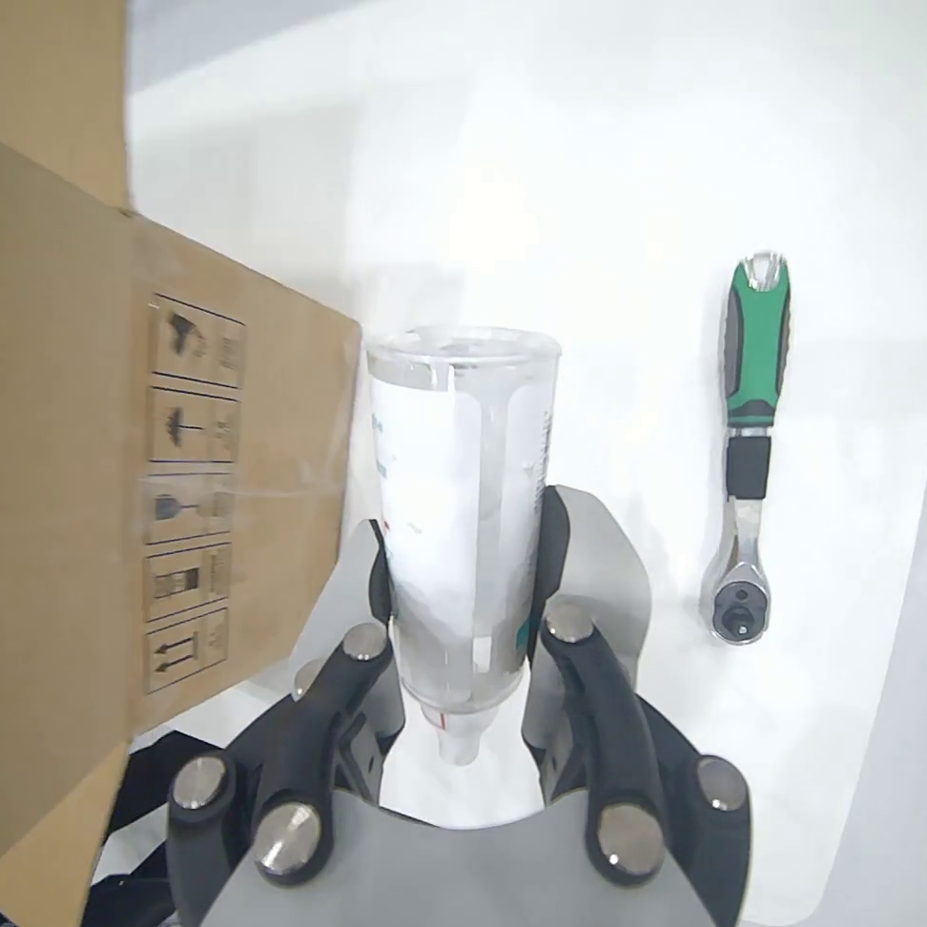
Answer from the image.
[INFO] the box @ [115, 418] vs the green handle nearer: the box
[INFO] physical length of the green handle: 8.9 cm
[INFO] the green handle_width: 3.0 cm
